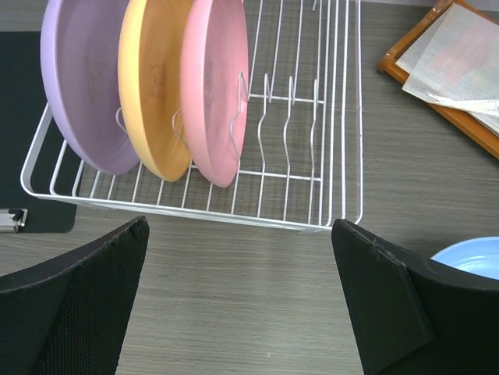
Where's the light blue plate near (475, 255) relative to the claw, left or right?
right
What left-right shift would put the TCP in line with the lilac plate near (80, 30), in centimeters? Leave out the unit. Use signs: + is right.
-15.0
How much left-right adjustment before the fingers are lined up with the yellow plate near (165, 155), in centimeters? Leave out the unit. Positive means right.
-7.8
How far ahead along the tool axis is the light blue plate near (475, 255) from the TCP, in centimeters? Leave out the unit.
6.5
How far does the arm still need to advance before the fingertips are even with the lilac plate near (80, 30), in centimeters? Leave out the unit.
20.8
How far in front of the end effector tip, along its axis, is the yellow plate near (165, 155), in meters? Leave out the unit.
0.135
